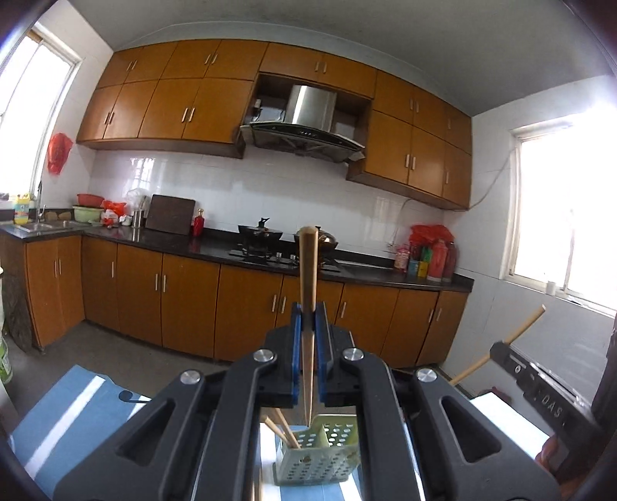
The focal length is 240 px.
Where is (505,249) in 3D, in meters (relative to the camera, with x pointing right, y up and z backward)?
(1.512, 0.015, -1.347)

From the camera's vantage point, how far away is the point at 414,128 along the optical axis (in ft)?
5.261

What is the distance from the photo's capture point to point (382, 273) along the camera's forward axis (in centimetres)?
179.3

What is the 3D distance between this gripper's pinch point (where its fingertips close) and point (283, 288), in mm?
1289

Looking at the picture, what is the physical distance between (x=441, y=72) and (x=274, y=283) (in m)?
2.244

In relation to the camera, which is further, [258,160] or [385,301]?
[258,160]

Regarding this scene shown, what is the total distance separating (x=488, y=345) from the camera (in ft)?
4.320

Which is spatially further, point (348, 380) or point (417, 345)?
point (417, 345)

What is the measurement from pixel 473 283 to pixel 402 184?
3.397ft

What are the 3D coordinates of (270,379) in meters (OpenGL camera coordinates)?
(-0.012, -0.041, -0.068)

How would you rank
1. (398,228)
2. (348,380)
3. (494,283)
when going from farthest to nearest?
1. (398,228)
2. (494,283)
3. (348,380)

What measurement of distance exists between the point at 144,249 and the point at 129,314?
0.493m

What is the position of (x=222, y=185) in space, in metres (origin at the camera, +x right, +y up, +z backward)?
(-0.699, 0.543, -1.798)

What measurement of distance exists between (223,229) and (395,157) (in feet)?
4.826

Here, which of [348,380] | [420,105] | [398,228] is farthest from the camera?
[398,228]

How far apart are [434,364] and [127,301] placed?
2.515 metres

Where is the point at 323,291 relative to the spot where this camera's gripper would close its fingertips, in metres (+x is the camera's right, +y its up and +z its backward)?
(0.098, -0.211, -1.310)

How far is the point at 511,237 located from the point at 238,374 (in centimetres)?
205.7

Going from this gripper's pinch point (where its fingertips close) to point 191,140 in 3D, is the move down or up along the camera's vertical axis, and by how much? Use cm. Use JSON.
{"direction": "up", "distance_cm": 80.6}

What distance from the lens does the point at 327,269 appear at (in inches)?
60.82

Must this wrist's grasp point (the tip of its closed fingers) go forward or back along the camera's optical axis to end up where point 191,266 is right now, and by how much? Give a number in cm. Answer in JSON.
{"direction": "forward", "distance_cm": 115.5}

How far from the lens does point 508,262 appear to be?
4.464ft

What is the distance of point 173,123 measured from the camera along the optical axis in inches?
51.91

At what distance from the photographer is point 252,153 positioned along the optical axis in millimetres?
1805

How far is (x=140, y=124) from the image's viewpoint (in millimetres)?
1265

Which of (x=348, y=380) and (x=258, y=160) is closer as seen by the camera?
(x=348, y=380)

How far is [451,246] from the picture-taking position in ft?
6.015
